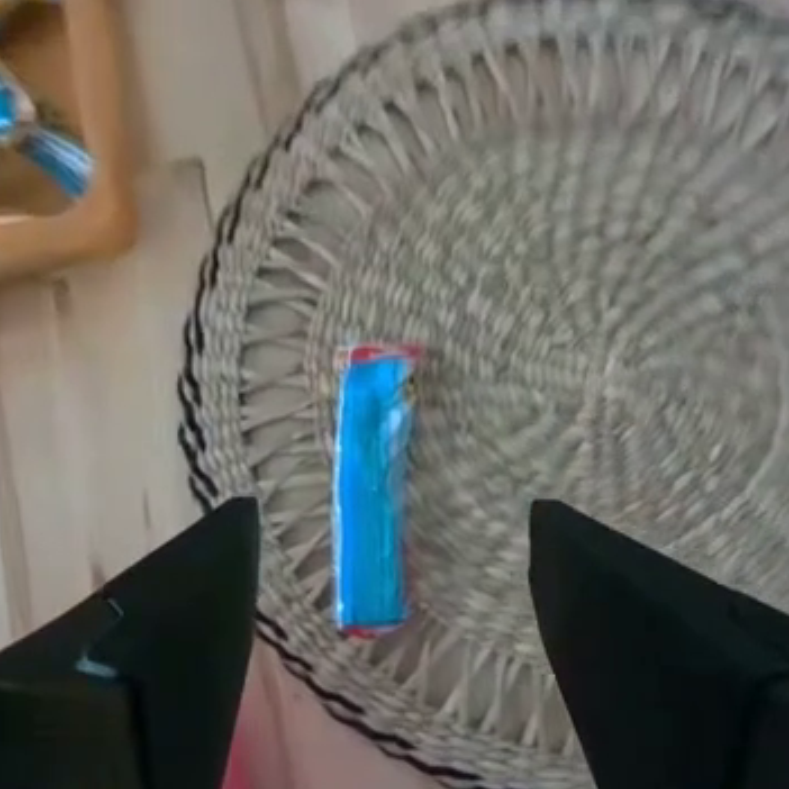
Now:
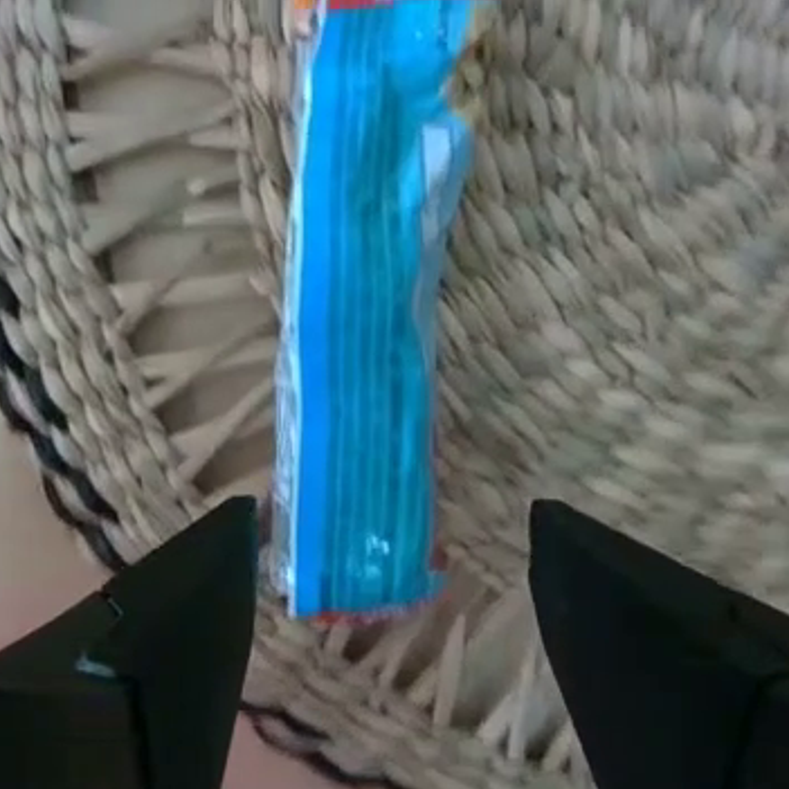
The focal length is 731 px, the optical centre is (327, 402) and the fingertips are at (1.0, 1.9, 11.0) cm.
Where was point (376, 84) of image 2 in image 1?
[369, 394]
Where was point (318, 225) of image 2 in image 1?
[345, 449]
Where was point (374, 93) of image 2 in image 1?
[367, 398]
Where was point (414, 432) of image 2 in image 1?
[390, 536]
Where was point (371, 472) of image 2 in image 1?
[372, 556]
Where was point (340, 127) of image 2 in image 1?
[354, 411]
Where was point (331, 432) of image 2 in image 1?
[353, 537]
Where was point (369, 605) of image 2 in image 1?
[375, 625]
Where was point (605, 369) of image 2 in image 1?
[488, 512]
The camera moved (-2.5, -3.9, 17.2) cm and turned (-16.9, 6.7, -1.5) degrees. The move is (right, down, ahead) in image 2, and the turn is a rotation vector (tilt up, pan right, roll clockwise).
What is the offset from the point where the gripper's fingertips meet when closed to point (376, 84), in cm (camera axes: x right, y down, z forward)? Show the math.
In image 1: (369, 394)
Lens distortion: small
Without the rotation = (369, 394) rotated by (16.9, -6.7, 1.5) degrees = (286, 171)
Disparity in x = 286 − 376 = -90 px
Pixels from centre = 286 − 327 = -41 px
Depth = (focal length × move right − pixels from centre × move ahead) ÷ disparity = (731 × (-2.5) − (-41) × 17.2) ÷ (-90) = (-1827.5 − (-705.2)) ÷ (-90) = -1122.3 ÷ (-90) = 12.5 cm
Right of the camera = (x − centre x) × depth ÷ focal length = (376 − 327) × 12.5 ÷ 731 = 0.8 cm
Down from the camera = (y − centre y) × depth ÷ focal length = (84 − 402) × 12.5 ÷ 731 = -5.4 cm
Offset = (right, down, depth) − fingertips = (0.8, -5.4, 12.5) − (1.0, 1.9, 11.0) = (-0.2, -7.3, 1.5) cm
Between the fingers? no
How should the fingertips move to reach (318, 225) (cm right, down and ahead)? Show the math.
In image 1: (345, 449)
Lens distortion: small
Without the rotation = (345, 449) rotated by (16.9, -6.7, 1.5) degrees = (260, 229)
Disparity in x = 260 − 318 = -58 px
Pixels from centre = 260 − 327 = -67 px
Depth = (focal length × move right − pixels from centre × move ahead) ÷ disparity = (731 × (-2.5) − (-67) × 17.2) ÷ (-58) = (-1827.5 − (-1152.4)) ÷ (-58) = -675.1 ÷ (-58) = 11.6 cm
Right of the camera = (x − centre x) × depth ÷ focal length = (318 − 327) × 11.6 ÷ 731 = -0.1 cm
Down from the camera = (y − centre y) × depth ÷ focal length = (225 − 402) × 11.6 ÷ 731 = -2.8 cm
Offset = (right, down, depth) − fingertips = (-0.1, -2.8, 11.6) − (1.0, 1.9, 11.0) = (-1.1, -4.7, 0.6) cm
Between the fingers? no
